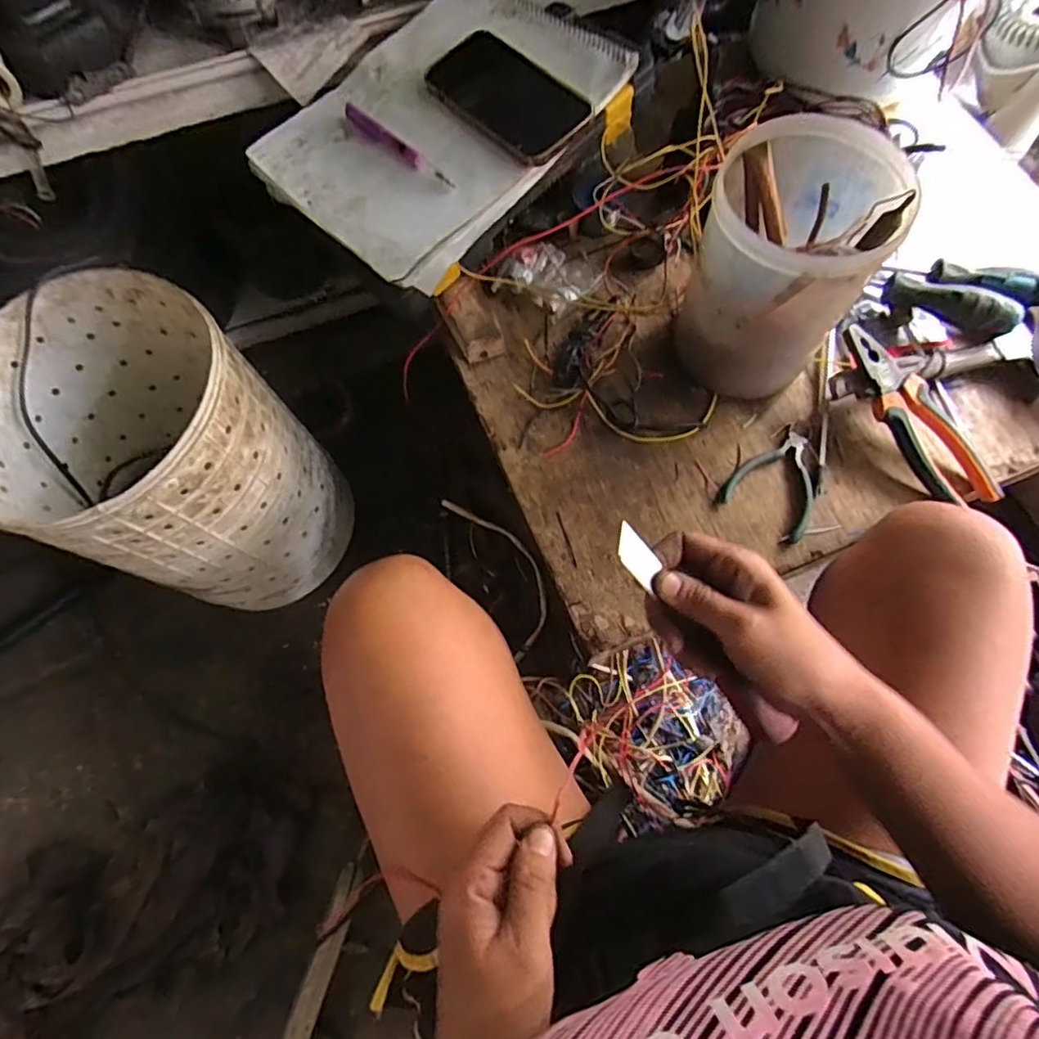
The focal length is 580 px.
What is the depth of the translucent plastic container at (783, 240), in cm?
48.5
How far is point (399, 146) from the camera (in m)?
0.535
